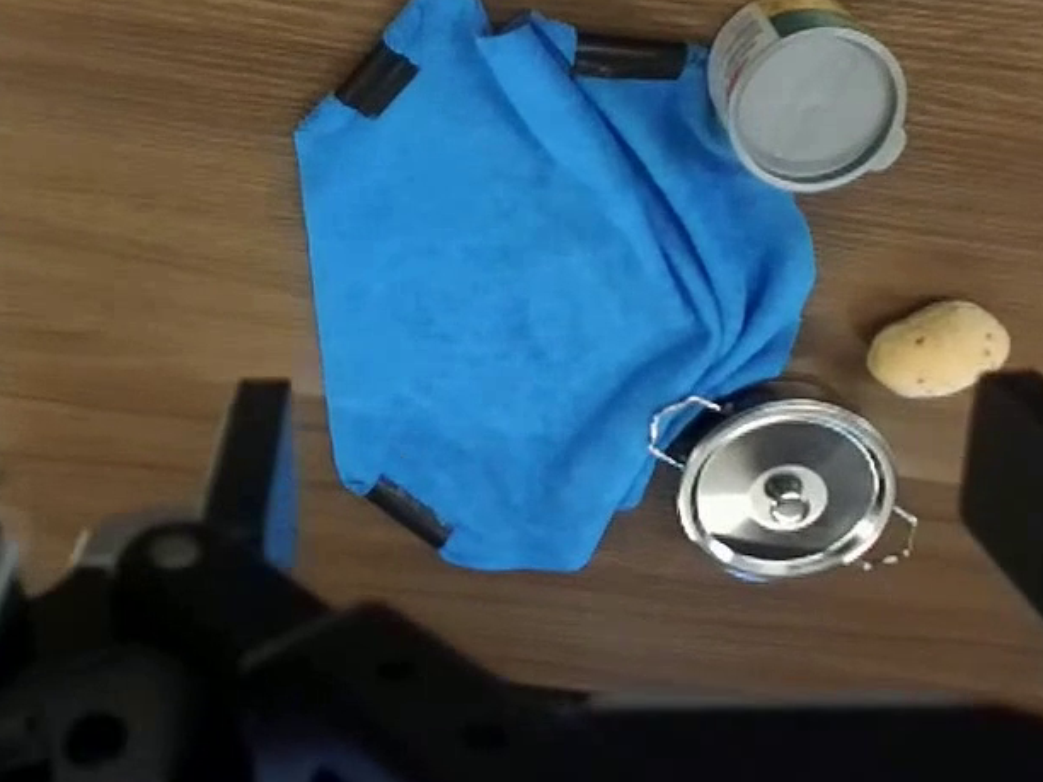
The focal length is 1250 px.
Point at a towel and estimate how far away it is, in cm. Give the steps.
Pixel: (559, 261)
Edges: (348, 89), (661, 407)
Apparent size = sqrt((661 - 348)**2 + (407 - 89)**2) = 446 px
Real size ~ 21.8 cm
Distance from the camera = focal length * real size / apparent size = 1250 * 21.8 / 446 = 61.1 cm
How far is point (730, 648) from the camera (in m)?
0.699
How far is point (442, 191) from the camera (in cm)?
57.1
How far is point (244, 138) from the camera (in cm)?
57.4
